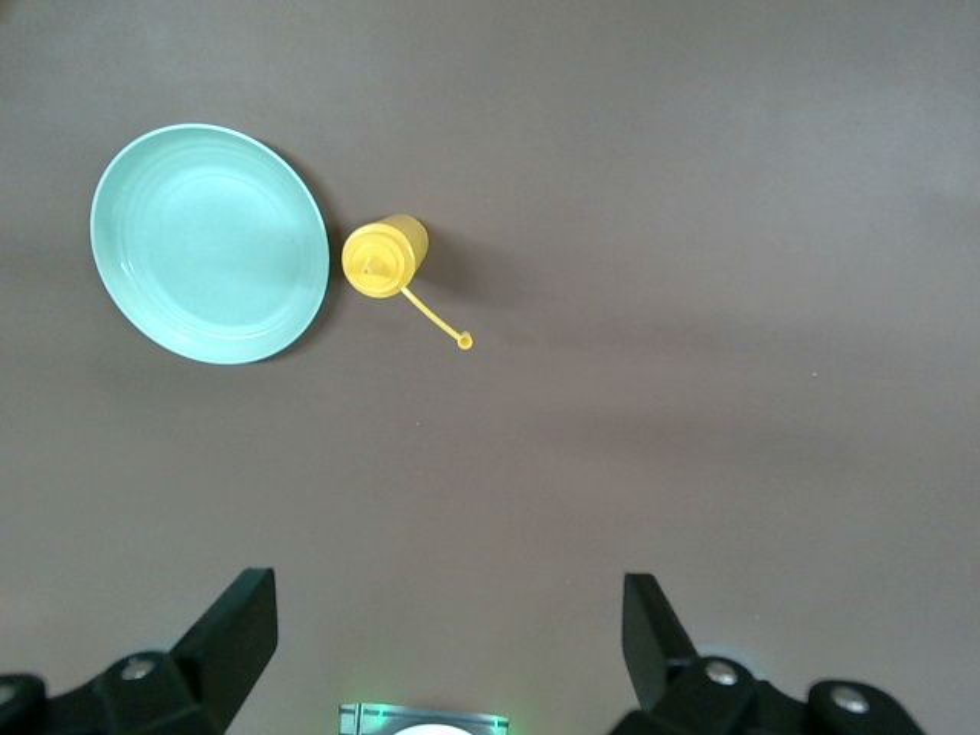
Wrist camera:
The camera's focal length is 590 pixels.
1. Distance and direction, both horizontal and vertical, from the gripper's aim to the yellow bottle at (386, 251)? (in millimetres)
55 millimeters to the left, then 109 millimeters up
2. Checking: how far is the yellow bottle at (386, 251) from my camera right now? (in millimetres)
375 millimeters
